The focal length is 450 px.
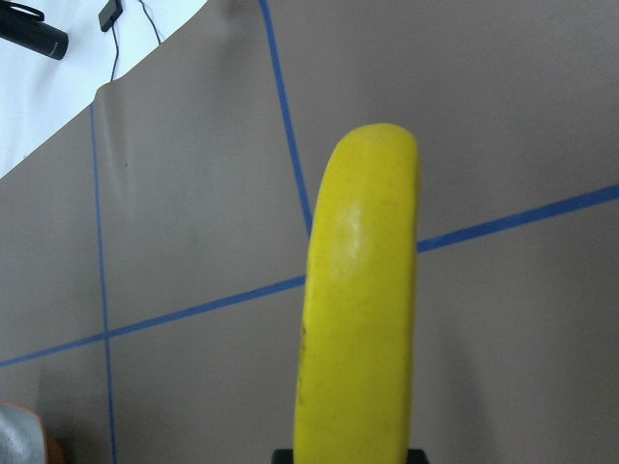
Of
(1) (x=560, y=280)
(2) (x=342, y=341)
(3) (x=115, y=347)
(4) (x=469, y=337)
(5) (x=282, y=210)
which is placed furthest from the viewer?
(3) (x=115, y=347)

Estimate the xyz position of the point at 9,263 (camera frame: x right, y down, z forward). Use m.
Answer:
(-0.611, 0.067, 0.903)

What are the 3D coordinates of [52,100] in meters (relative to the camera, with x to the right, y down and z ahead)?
(-0.637, -0.324, 1.102)

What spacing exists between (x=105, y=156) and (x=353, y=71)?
1.510ft

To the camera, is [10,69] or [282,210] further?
[10,69]

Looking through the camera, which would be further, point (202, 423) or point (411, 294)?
point (202, 423)

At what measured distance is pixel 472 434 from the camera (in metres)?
0.349

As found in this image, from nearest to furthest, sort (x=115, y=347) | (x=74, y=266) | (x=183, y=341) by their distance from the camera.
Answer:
(x=183, y=341), (x=115, y=347), (x=74, y=266)

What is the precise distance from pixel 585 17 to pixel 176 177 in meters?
0.482

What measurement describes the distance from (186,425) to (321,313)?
1.653ft

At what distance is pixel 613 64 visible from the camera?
319 mm

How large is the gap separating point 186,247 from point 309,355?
490 mm

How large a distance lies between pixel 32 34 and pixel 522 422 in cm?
121.9

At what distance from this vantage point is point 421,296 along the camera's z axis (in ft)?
1.268

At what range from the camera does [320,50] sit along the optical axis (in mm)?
480

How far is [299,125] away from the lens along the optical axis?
48.7 cm

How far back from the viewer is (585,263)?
0.317 m

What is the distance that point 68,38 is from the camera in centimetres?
108.8

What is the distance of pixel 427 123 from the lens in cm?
39.9

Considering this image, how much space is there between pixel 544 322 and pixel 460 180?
0.128 m

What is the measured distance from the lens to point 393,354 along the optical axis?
0.109 metres

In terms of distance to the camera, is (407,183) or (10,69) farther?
(10,69)

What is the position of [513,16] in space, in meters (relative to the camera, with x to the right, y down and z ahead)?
(0.166, -0.175, 0.364)
